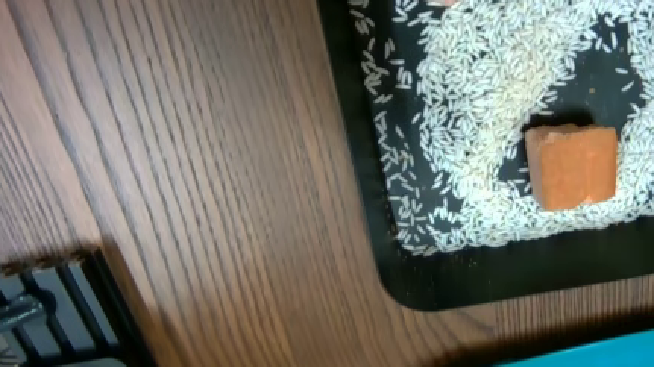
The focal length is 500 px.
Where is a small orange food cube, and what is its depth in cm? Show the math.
Location: (572, 153)
Opposite edges: (528, 170), (616, 163)
Span in the image = sqrt((616 - 528)^2 + (170 - 163)^2) = 88 px
True span ≈ 3.9 cm
Distance = focal length * true span / span in the image = 500 * 3.9 / 88 = 22.2 cm
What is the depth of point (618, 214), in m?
0.260
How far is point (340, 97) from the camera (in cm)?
22.6
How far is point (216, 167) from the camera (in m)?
0.245
